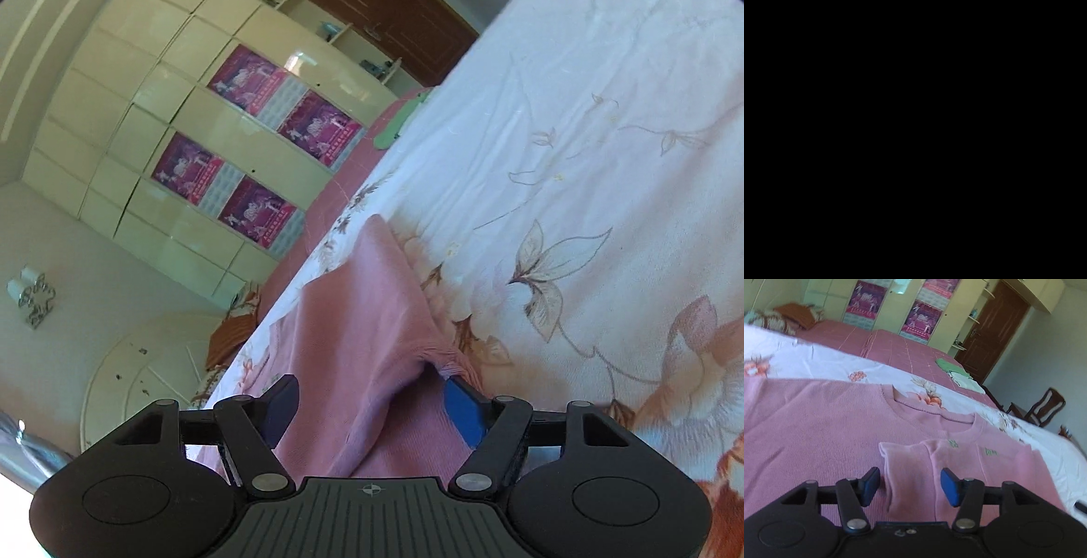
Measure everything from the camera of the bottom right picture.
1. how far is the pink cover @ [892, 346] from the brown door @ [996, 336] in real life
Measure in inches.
About 90.9 in
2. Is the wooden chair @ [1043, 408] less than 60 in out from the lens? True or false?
False
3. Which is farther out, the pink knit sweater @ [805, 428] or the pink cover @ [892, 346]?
The pink cover
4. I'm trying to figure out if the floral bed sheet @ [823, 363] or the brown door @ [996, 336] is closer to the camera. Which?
The floral bed sheet
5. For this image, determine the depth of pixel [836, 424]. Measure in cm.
About 17.8 cm
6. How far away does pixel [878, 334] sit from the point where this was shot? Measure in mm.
About 1463 mm
